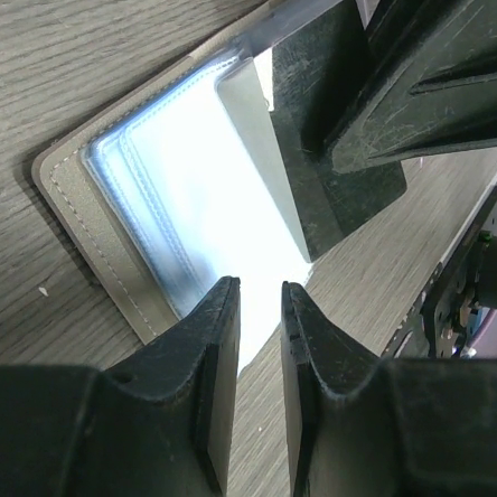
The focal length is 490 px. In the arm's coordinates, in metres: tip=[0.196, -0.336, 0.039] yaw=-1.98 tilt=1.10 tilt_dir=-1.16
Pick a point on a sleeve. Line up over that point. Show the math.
Sleeve: at (185, 184)
Going straight down, the gripper lands at: (200, 276)
Offset right in the picture ~ -0.017 m
Offset up in the picture ~ 0.033 m
Picture right, in the arm's axes = (cos(yaw), sin(yaw)) = (cos(-1.98), sin(-1.98)) = (-0.398, -0.917)
Picture up, in the arm's axes = (-sin(yaw), cos(yaw)) = (0.917, -0.398)
Move = offset right * picture right + offset up * picture up = -0.017 * (-0.398, -0.917) + 0.033 * (0.917, -0.398) = (0.037, 0.002) m
New position = tip + move = (0.196, -0.336) + (0.037, 0.002) = (0.233, -0.334) m
Length of the move = sqrt(0.037**2 + 0.002**2) = 0.037 m
Lined up already (within 0.02 m)? 0.037 >= 0.02, so no
